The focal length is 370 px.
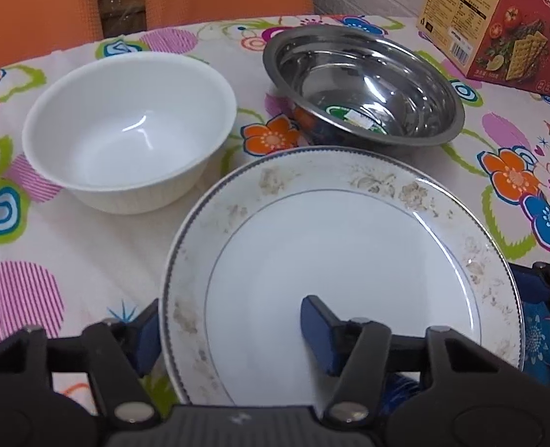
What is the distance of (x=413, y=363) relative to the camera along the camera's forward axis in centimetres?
9.5

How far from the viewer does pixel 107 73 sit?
197mm

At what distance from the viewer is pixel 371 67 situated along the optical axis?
10.32 inches

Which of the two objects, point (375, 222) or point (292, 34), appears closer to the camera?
point (375, 222)

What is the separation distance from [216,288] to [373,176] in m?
0.11

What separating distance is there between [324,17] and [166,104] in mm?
262

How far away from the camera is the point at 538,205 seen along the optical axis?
25.1cm

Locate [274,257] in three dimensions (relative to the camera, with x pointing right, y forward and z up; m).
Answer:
(0.000, 0.179, -0.016)

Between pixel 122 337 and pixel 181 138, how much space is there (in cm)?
15.3

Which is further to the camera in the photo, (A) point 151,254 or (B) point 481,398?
(A) point 151,254

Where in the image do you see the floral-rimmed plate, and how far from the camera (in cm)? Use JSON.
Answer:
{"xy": [340, 263], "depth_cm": 18.6}

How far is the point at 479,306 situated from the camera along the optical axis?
172mm

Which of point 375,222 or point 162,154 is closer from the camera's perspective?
point 375,222

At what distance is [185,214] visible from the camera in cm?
19.6

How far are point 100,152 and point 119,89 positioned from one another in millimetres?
42

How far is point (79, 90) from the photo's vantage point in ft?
0.62

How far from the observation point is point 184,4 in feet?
2.08

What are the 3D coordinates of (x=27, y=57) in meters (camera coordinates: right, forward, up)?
(-0.477, 0.538, 0.326)

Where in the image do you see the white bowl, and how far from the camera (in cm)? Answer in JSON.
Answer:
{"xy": [129, 131], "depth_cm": 22.3}
